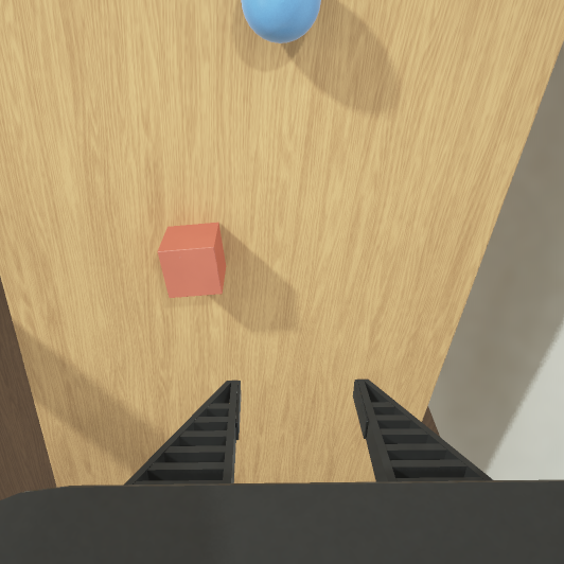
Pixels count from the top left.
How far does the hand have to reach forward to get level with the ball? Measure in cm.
25.1 cm
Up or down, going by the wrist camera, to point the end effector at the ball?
Up
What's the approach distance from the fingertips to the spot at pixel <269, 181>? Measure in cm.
31.9 cm
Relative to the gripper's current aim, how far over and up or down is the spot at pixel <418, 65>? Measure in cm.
Right: 12.0 cm; up: 6.4 cm
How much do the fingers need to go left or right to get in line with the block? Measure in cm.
Left: 7.1 cm
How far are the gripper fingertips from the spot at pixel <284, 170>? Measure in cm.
31.9 cm
